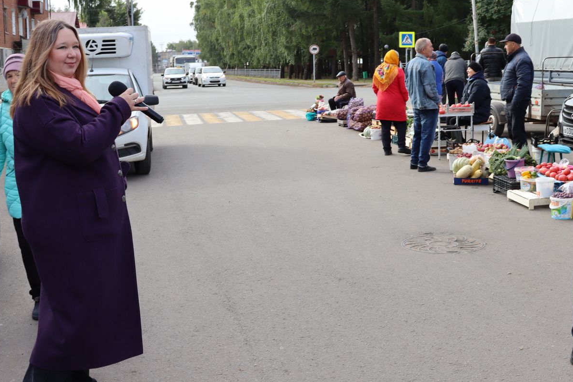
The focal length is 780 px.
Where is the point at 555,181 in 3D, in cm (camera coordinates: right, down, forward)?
(318, -11, 915)

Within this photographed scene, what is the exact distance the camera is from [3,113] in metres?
5.24

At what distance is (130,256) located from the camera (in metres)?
3.68

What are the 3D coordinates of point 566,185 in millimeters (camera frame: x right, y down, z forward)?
(3161, -61, 8731)

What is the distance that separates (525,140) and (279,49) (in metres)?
47.3

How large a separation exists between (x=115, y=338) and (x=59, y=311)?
286 millimetres

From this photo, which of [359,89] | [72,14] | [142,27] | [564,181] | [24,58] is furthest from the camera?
[72,14]

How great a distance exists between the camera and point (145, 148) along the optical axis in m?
11.9

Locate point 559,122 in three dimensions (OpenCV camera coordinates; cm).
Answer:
(453, -113, 1284)

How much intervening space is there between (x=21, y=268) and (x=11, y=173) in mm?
1848

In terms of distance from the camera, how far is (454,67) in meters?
16.2

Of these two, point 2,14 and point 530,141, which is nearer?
point 530,141

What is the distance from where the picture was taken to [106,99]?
12.7 meters

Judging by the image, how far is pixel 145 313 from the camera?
5593 mm

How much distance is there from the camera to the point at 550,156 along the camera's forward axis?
12098mm

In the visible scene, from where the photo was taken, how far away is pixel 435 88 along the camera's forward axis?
1228 centimetres

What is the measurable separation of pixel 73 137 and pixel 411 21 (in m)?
50.3

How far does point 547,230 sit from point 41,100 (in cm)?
606

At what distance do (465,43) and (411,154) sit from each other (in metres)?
39.2

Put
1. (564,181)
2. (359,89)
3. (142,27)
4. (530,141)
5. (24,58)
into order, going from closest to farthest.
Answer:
(24,58) → (564,181) → (530,141) → (142,27) → (359,89)

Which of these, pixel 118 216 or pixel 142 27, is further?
pixel 142 27

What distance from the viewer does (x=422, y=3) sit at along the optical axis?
5325 centimetres
